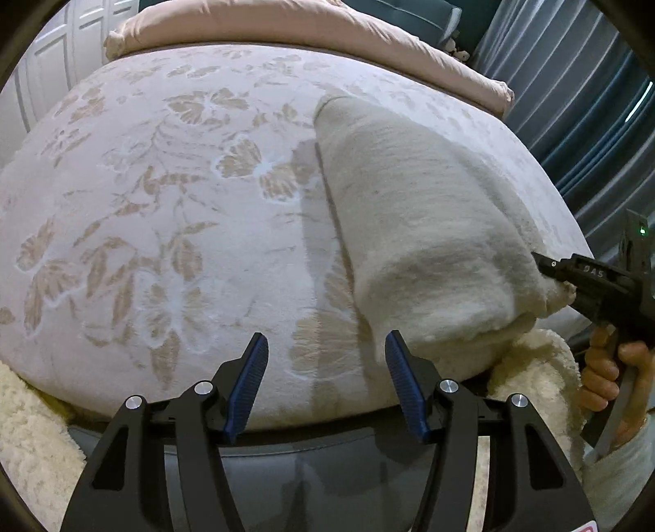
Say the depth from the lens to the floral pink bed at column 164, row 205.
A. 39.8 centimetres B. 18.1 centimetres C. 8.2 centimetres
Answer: B. 18.1 centimetres
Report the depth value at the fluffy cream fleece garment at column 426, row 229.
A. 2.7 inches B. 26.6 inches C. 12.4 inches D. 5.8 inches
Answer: D. 5.8 inches
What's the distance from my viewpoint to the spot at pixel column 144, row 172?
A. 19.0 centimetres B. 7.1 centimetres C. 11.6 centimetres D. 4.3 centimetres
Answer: A. 19.0 centimetres
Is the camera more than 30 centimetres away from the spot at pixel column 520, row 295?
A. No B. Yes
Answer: A. No
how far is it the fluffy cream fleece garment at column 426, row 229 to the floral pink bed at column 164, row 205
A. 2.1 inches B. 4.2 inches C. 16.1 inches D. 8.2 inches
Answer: D. 8.2 inches
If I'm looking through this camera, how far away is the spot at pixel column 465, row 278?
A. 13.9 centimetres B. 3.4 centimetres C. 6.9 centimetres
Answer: A. 13.9 centimetres
